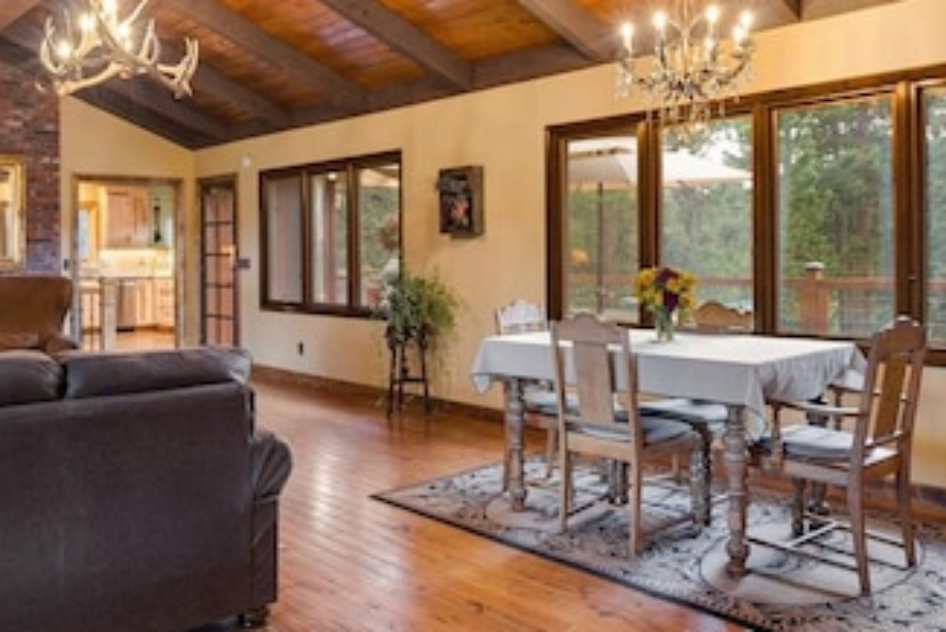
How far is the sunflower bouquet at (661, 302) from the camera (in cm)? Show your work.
Endpoints: (666, 265), (666, 338)
True size: about 32.5 cm
Apparent size = 338 - 265 = 73 px
Focal length: about 870 px
Distance from the camera = focal length * true size / apparent size = 870 * 32.5 / 73 = 387.3 cm
